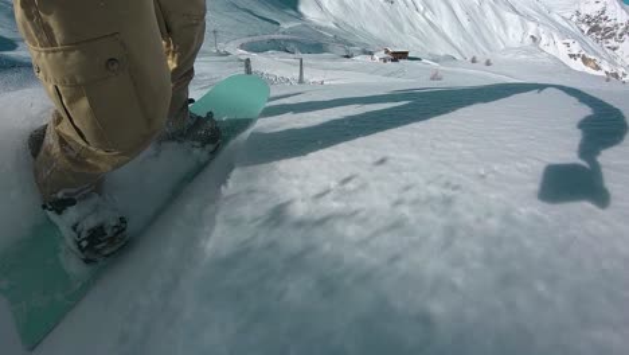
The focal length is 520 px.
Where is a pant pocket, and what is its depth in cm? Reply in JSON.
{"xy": [96, 93], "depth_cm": 87.7}
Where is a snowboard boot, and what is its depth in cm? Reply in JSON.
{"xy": [84, 215], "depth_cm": 110.1}
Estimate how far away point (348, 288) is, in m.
0.89
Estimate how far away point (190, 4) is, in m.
1.34
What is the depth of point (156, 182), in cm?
134.0
